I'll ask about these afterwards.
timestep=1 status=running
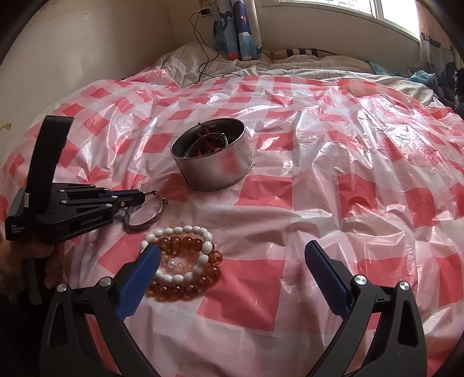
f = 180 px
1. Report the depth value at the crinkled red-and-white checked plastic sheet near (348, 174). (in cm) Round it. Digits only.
17
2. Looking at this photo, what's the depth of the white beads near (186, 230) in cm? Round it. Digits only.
16
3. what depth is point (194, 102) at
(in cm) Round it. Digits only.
43
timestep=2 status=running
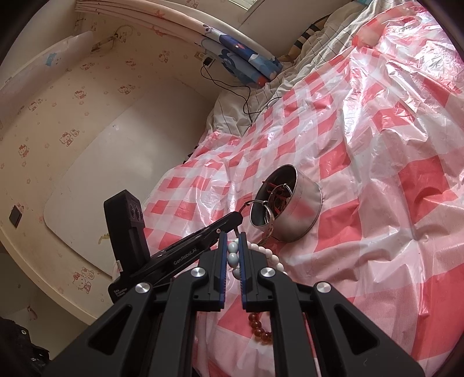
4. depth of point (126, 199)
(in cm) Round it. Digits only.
16
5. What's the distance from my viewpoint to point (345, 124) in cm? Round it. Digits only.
22
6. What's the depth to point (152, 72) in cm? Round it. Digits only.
104
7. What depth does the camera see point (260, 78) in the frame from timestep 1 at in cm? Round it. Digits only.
54
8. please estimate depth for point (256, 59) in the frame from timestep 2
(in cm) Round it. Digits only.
71
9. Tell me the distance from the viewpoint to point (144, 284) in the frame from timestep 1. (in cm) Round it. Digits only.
8
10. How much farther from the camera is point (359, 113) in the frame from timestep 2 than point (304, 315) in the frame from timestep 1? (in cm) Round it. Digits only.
11
